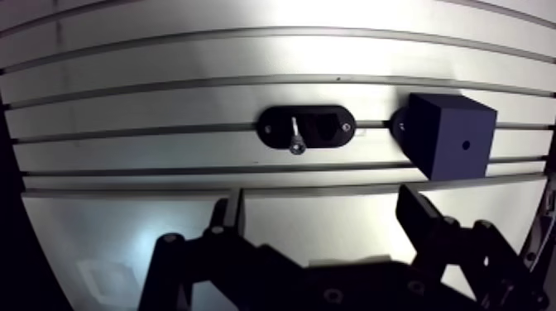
Check the length of the black oval holder located at (327, 128).
A: 10.6 centimeters B: 3.3 centimeters C: 5.9 centimeters D: 1.9 centimeters

A

Edge to edge, how wide is the black oval holder located at (327, 128)?
A: 8.0 centimeters B: 4.4 centimeters C: 1.3 centimeters D: 2.4 centimeters

B

How much distance separates the camera from the black oval holder located at (327, 128)?
A: 50.0 centimeters B: 32.0 centimeters

B

How far does the dark blue cube located at (447, 124) lie from the point of view of this shot?
A: 26.2 centimeters B: 48.8 centimeters

A

